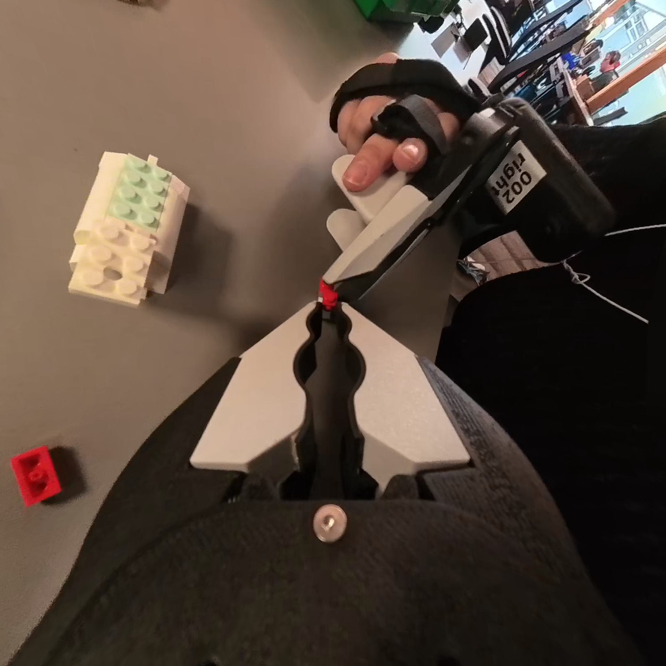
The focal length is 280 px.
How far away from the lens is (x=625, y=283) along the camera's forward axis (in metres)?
0.222

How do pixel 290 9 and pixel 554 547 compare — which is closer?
pixel 554 547

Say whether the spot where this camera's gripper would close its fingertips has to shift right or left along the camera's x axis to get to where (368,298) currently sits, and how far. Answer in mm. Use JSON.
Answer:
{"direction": "right", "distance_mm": 26}

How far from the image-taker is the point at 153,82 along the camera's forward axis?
0.156 m

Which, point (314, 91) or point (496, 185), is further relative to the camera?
point (314, 91)

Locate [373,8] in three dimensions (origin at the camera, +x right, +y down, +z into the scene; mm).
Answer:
(47, -383, 330)

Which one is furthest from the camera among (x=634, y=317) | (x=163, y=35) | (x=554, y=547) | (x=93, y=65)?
(x=634, y=317)

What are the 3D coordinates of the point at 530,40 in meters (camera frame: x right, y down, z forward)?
(2.216, -3.282, 3.134)

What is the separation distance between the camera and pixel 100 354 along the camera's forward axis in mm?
110

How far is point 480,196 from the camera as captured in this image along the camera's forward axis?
11.43 inches

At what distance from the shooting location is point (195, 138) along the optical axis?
16.2 cm

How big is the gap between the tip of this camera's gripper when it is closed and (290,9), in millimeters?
301

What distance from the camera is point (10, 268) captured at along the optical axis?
0.102m

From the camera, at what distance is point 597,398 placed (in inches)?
7.54

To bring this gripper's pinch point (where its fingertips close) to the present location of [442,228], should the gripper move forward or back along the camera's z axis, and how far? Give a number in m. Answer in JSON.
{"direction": "forward", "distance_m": 0.162}

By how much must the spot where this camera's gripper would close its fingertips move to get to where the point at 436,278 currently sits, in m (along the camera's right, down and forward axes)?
(0.102, -0.039, 0.124)

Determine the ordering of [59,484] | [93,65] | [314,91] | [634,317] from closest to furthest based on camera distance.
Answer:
1. [59,484]
2. [93,65]
3. [634,317]
4. [314,91]

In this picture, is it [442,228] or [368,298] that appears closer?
[368,298]

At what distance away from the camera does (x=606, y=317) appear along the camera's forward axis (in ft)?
0.708

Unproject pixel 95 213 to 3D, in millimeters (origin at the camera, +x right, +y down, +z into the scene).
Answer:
(-88, -45, 104)

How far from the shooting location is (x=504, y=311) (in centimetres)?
26.9

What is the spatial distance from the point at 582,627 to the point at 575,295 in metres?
0.273

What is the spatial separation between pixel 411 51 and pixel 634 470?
556 mm

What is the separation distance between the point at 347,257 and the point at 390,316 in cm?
9.0

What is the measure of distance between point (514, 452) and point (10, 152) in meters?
0.203

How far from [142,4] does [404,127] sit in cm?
17.5

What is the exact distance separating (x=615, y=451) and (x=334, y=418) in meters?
0.177
